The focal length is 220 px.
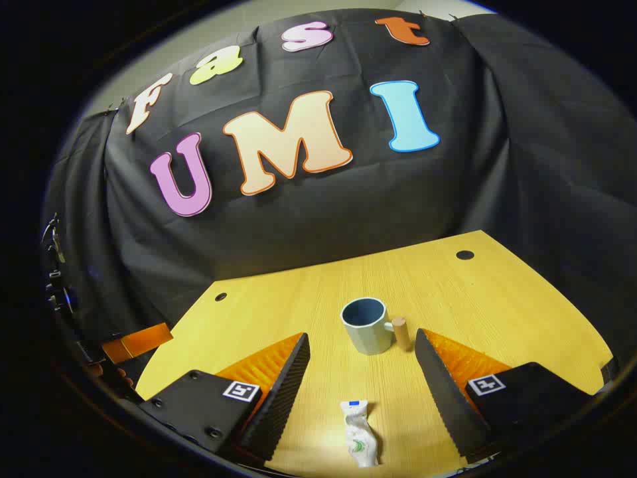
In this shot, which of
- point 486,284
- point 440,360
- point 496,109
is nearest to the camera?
point 440,360

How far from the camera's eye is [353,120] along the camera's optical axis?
1.835ft

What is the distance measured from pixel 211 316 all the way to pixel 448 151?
3.241 feet

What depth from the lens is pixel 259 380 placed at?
0.266 feet

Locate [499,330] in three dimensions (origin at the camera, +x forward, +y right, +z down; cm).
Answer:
(23.7, 30.8, 18.7)

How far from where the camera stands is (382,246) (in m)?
0.70

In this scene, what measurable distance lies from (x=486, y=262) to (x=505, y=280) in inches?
3.99

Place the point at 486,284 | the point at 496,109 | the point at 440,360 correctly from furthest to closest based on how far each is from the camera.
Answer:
the point at 496,109, the point at 486,284, the point at 440,360

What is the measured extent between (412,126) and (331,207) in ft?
1.32

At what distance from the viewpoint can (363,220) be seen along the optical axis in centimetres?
67.4

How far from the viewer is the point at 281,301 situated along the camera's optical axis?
1.948 ft

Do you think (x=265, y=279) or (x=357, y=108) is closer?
(x=357, y=108)

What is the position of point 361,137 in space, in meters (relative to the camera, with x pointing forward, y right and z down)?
(0.577, 0.119, -0.358)

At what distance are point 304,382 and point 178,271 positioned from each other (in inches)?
31.77

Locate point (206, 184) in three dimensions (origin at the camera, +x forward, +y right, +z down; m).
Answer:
(0.645, -0.401, -0.213)

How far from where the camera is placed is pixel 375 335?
0.29 metres

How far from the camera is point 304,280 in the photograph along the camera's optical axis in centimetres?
67.5

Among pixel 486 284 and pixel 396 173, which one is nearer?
pixel 486 284

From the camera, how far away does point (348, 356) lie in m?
0.34

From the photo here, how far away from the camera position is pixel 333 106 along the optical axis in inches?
21.53

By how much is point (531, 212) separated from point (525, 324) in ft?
1.90

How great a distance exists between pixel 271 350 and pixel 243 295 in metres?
0.63

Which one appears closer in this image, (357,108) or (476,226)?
(357,108)
